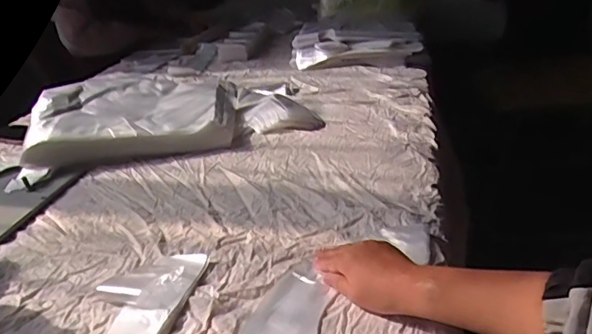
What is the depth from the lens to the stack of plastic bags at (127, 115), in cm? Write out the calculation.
Edge pixels: (25, 135), (236, 111)
Real span parallel to the image plane ≈ 41.7 cm
Span in the image = √((236 - 25)² + (135 - 111)²) = 212 px
Focal length ≈ 500 px
Distance = focal length · real span / span in the image = 500 · 41.7 / 212 = 98.3 cm
